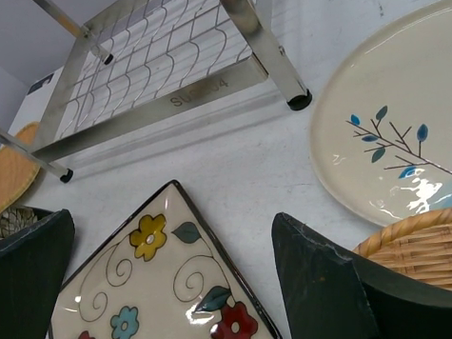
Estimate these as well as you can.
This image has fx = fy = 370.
Q1. Compute the distance from the fingertips to the cream floral square plate at column 159, row 321. Give it in centimeters.
A1. 20.7 centimeters

